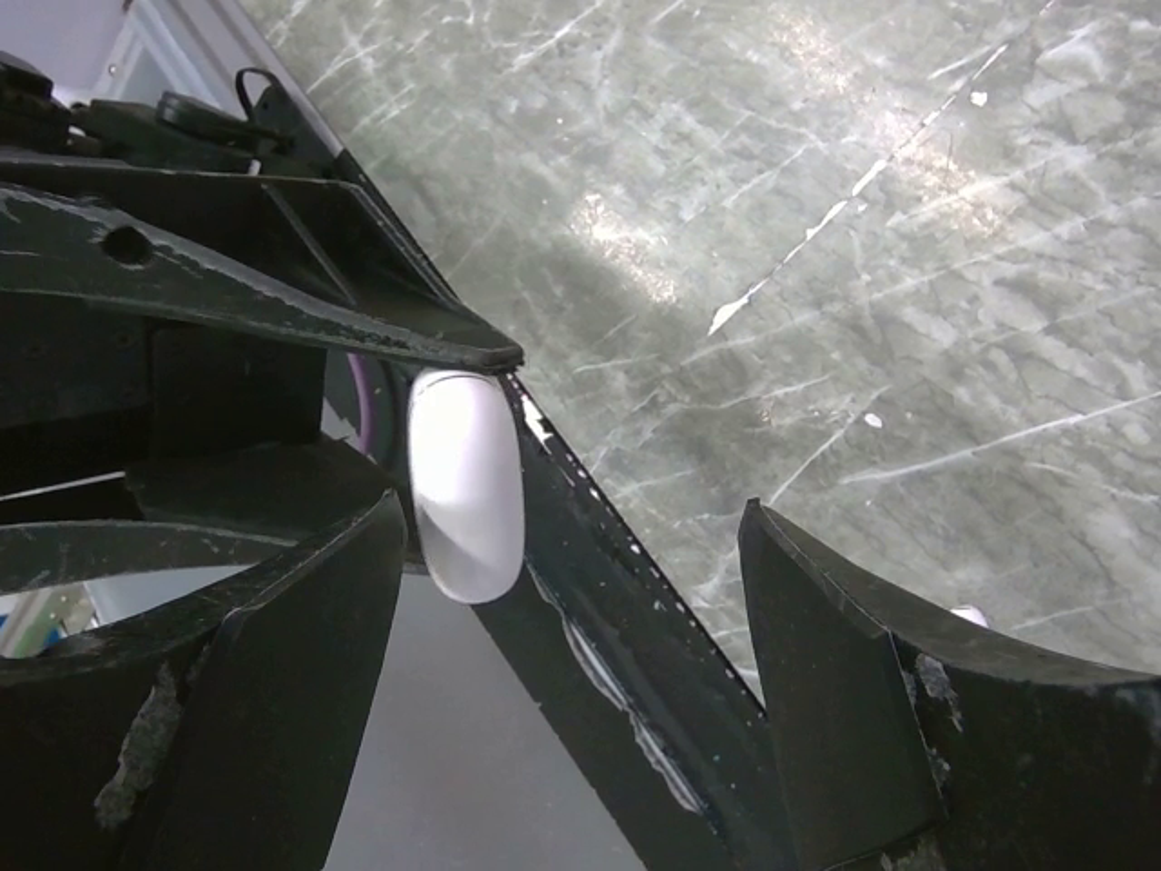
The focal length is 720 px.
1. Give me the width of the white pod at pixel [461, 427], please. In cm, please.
about 2.3 centimetres
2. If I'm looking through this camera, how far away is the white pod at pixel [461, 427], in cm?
about 14.6 centimetres
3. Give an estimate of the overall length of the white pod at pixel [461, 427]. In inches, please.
about 2.0 inches
